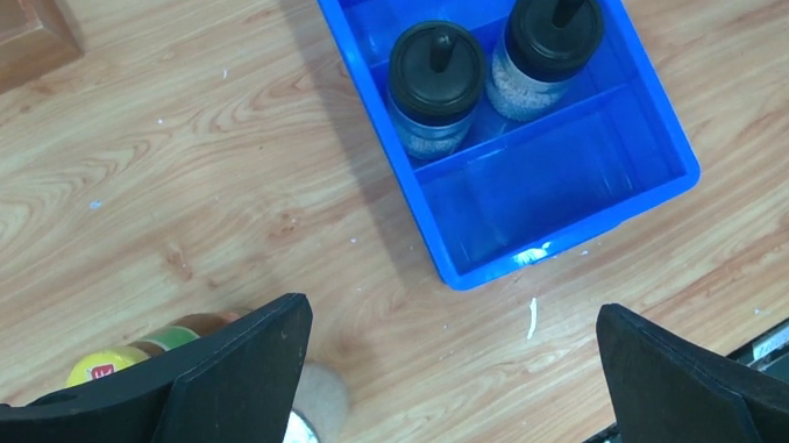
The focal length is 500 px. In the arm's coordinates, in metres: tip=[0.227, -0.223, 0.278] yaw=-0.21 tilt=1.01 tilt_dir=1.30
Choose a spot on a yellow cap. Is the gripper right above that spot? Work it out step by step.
Yellow cap: pixel (90, 365)
Where the gripper would land: (423, 314)
Error right in the image ~ -0.145 m
Error up in the image ~ -0.026 m
Image right, in the arm's axes = (cos(yaw), sin(yaw)) = (cos(-0.21), sin(-0.21)) = (0.978, -0.208)
Image up, in the arm's axes = (-sin(yaw), cos(yaw)) = (0.208, 0.978)
Move = error right * image right + error up * image up = -0.145 * (0.978, -0.208) + (-0.026) * (0.208, 0.978) = (-0.147, 0.005) m
Goal = tip + move = (0.227, -0.223) + (-0.147, 0.005) = (0.080, -0.218) m
Distance to move = sqrt((-0.147)**2 + 0.005**2) = 0.147 m
Lined up (within 0.02 m)? 0.147 >= 0.02, so no
